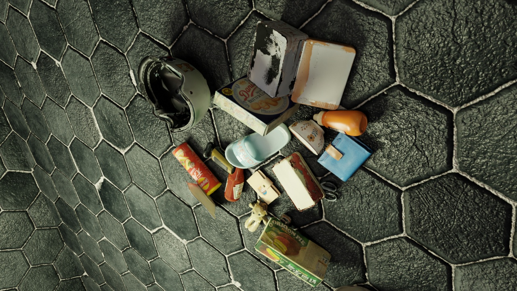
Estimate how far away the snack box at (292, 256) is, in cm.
123.0
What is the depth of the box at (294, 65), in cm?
96.9
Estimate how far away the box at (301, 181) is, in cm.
113.9
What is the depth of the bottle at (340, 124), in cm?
99.4
